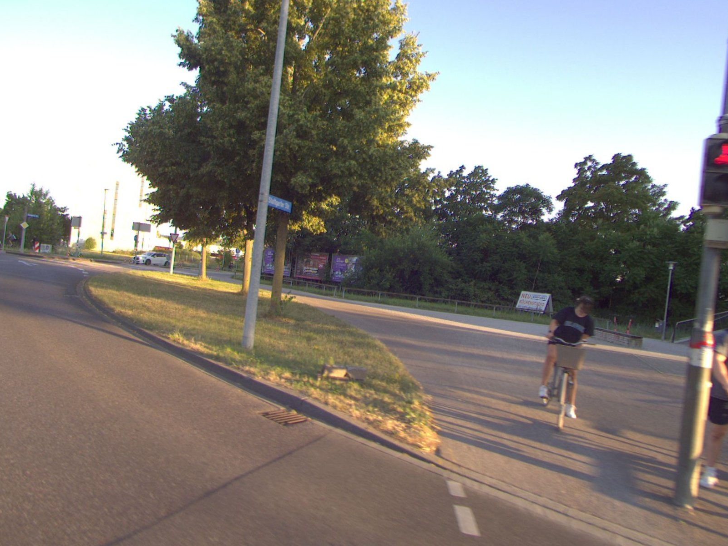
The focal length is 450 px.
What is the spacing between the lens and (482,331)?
17.2 m

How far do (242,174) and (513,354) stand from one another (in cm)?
868

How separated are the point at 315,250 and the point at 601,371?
35.2 m

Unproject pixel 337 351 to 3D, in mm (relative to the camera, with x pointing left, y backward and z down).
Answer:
(550, -9402, 1574)

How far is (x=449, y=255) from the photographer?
4481 centimetres

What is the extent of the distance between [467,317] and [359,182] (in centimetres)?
1741

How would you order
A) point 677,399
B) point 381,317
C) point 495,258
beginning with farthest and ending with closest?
point 495,258 → point 381,317 → point 677,399

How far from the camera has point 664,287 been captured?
36397 mm

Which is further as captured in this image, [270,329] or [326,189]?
[326,189]

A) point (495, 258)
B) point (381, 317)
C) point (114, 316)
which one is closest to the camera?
point (114, 316)

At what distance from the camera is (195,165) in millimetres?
12671

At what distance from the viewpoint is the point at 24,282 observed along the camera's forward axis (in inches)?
592

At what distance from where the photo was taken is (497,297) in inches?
1492

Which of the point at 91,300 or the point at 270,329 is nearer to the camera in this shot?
the point at 270,329

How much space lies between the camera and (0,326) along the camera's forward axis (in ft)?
25.0

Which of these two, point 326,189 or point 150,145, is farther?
point 326,189

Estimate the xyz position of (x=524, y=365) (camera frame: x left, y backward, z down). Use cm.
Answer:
(-374, -1034, 208)

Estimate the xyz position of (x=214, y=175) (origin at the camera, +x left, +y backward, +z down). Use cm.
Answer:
(409, -1243, -256)

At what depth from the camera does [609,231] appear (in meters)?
42.5

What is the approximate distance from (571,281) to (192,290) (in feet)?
108

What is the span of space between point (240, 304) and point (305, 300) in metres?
6.68

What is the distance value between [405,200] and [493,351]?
4.67 m

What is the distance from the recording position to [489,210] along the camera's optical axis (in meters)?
43.8
